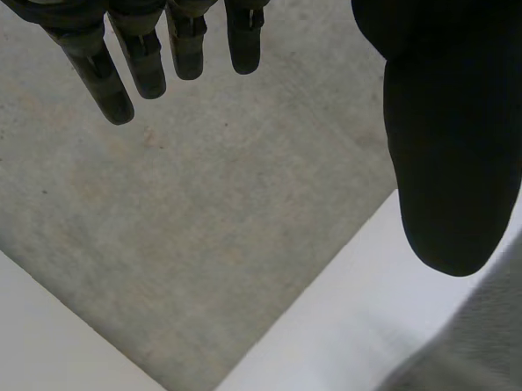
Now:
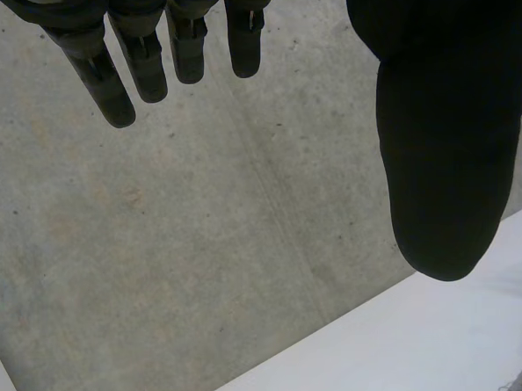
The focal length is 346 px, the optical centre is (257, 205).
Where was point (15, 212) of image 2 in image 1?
[44, 191]
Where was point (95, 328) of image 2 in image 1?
[163, 273]
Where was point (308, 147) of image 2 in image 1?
[303, 12]
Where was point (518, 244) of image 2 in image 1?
out of view
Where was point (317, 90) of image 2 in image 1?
out of view
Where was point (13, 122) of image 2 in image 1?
[3, 106]
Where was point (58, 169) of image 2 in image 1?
[64, 135]
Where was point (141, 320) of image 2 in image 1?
[202, 251]
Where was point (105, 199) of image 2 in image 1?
[119, 147]
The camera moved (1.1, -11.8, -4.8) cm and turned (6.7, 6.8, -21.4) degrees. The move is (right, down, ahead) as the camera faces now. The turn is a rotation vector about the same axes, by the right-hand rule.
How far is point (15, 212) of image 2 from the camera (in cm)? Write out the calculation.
In image 1: (44, 191)
Lens distortion: small
With the camera's turn undone = (44, 191) rotated by (-6.7, -6.8, 21.4) degrees = (1, 141)
Parallax in y = 141 - 212 = -71 px
Pixels from centre = 141 - 205 = -64 px
Depth = (focal length × move down - pixels from centre × move ahead) / parallax = (346 × (-11.8) - (-64) × (-4.8)) / (-71) = (-4082.8 - 307.2) / (-71) = -4390 / (-71) = 61.8 cm
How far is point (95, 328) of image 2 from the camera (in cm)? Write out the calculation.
In image 1: (163, 273)
Lens distortion: small
With the camera's turn undone = (163, 273) rotated by (-6.7, -6.8, 21.4) degrees = (87, 269)
Parallax in y = 269 - 328 = -59 px
Pixels from centre = 269 - 205 = 64 px
Depth = (focal length × move down - pixels from centre × move ahead) / parallax = (346 × (-11.8) - 64 × (-4.8)) / (-59) = (-4082.8 - (-307.2)) / (-59) = -3775.6 / (-59) = 64.0 cm
